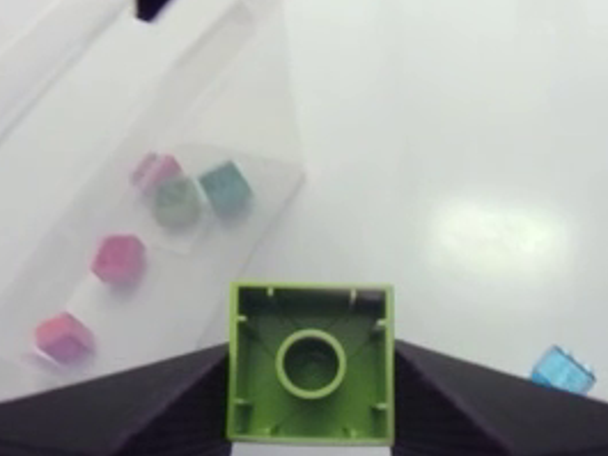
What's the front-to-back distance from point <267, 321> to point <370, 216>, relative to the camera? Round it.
27 centimeters

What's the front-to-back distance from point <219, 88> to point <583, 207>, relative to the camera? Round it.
7 centimeters

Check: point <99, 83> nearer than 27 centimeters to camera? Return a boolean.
False

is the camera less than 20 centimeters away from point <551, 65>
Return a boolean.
False

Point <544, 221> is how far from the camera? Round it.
33 centimeters

